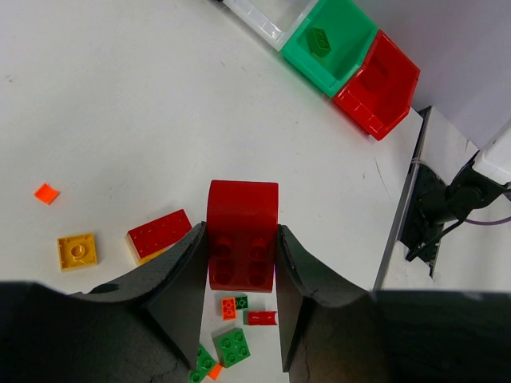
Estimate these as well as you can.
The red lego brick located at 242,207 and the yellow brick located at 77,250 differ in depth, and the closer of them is the red lego brick.
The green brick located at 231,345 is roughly 3 cm across.
